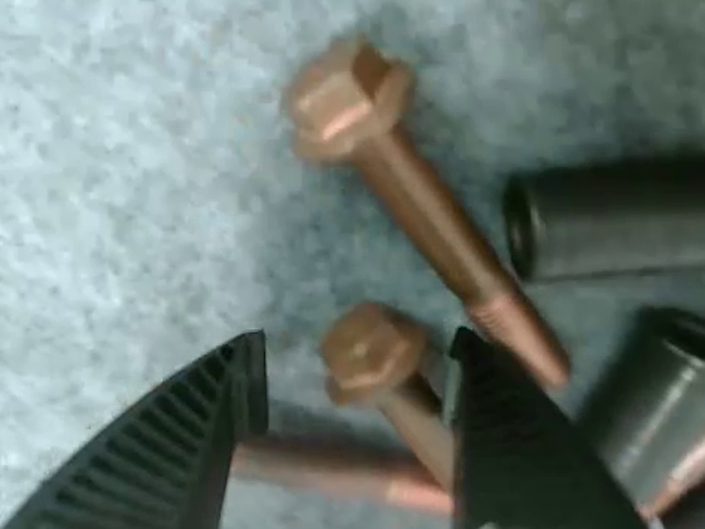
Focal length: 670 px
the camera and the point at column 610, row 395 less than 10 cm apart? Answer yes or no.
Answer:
no
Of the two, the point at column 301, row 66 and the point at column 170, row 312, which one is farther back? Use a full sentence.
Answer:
Of the point at column 301, row 66 and the point at column 170, row 312, the one farther from the camera is the point at column 170, row 312.
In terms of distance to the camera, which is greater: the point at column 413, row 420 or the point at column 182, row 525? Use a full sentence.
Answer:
Between the point at column 413, row 420 and the point at column 182, row 525, the more distant from the lens is the point at column 413, row 420.
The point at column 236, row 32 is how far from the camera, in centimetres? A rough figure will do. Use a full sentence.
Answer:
In camera coordinates, the point at column 236, row 32 has a depth of 10 cm.
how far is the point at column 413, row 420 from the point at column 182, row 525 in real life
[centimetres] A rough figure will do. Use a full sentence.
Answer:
The actual distance between the point at column 182, row 525 and the point at column 413, row 420 is close to 5 cm.
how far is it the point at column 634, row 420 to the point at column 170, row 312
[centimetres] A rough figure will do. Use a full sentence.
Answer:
The distance from the point at column 634, row 420 to the point at column 170, row 312 is 8 cm.
